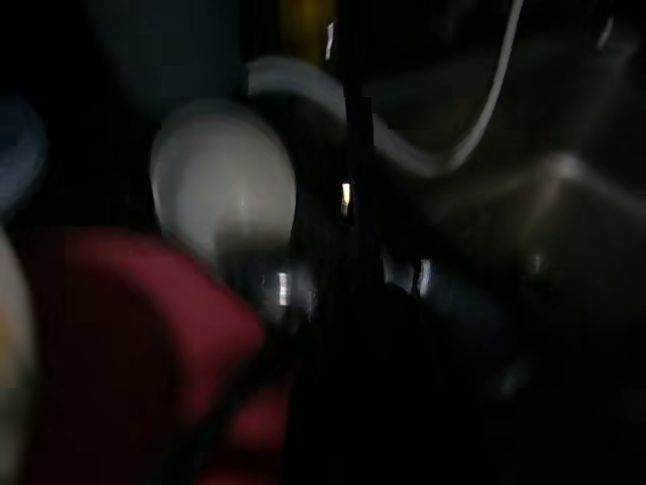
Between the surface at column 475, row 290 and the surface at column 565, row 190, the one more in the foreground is the surface at column 475, row 290.
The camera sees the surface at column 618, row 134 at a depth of 53.4 centimeters.
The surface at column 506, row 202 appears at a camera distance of 55.9 centimeters.
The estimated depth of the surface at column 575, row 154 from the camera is 57.7 centimeters.
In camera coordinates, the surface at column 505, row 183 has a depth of 56.3 centimeters.
